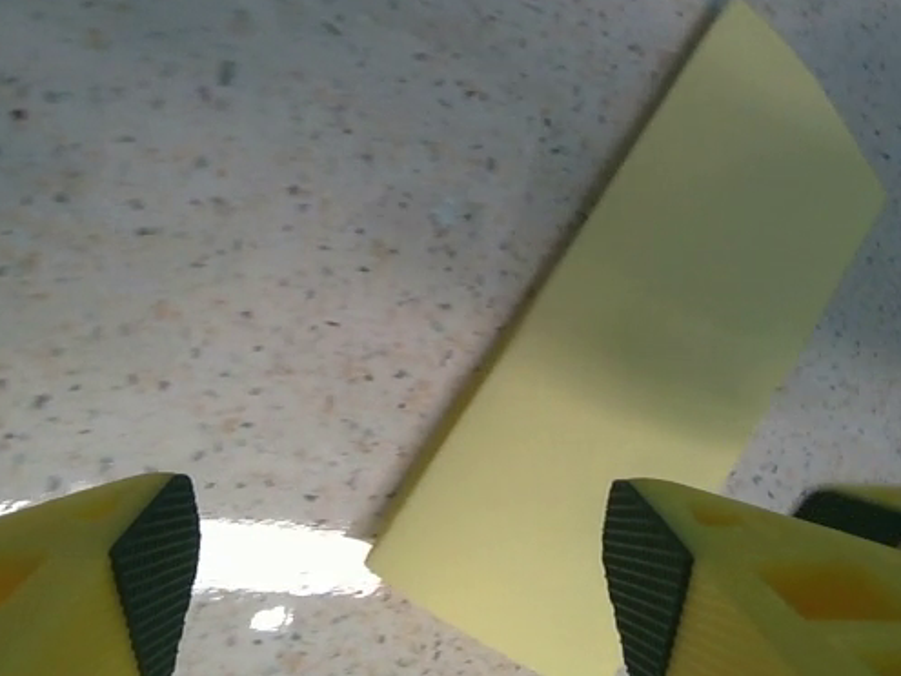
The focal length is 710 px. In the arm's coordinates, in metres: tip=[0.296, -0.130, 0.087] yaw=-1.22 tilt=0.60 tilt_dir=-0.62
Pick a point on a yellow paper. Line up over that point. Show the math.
Yellow paper: at (639, 368)
Spot straight below the gripper: (235, 355)
Gap right in the picture: about 0.127 m
Gap up in the picture: about -0.022 m
Picture right, in the arm's axes = (cos(yaw), sin(yaw)) = (cos(-1.22), sin(-1.22)) = (0.344, -0.939)
Picture up, in the arm's axes = (-sin(yaw), cos(yaw)) = (0.939, 0.344)
Move = gap right * picture right + gap up * picture up = 0.127 * (0.344, -0.939) + (-0.022) * (0.939, 0.344) = (0.023, -0.127) m
Goal = tip + move = (0.296, -0.130) + (0.023, -0.127) = (0.319, -0.257) m
Length of the move = sqrt(0.023^2 + (-0.127)^2) = 0.129 m
Lined up to begin with (within 0.02 m)? 0.129 >= 0.02, so no
